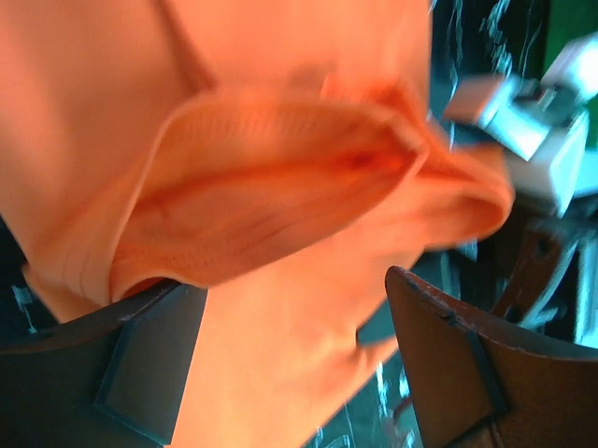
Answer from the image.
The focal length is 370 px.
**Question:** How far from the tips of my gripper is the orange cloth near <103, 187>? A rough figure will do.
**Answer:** 8 cm

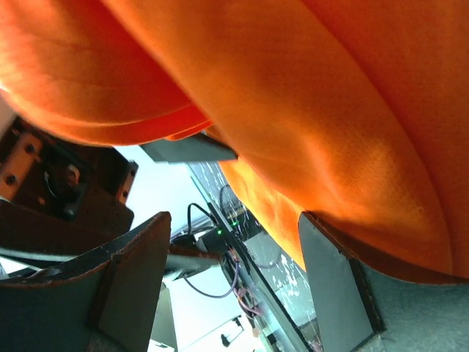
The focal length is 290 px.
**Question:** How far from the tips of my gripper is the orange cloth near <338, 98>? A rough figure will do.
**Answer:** 9 cm

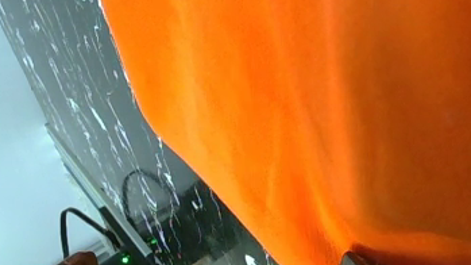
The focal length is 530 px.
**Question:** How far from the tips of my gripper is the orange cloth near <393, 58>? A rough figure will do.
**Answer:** 8 cm

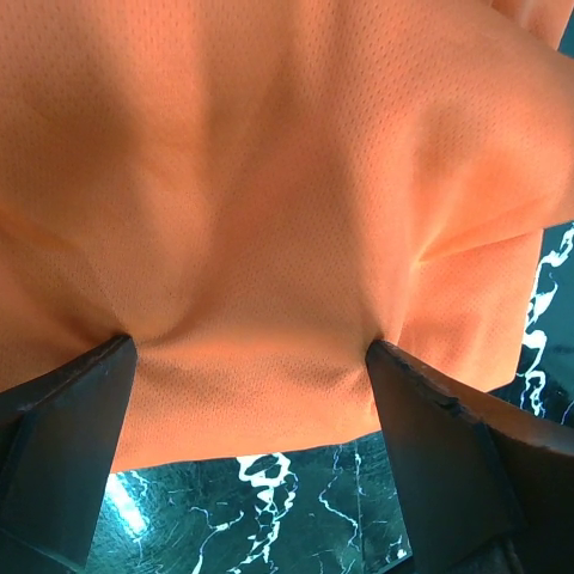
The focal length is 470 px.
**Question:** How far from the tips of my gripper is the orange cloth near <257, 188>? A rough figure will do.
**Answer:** 5 cm

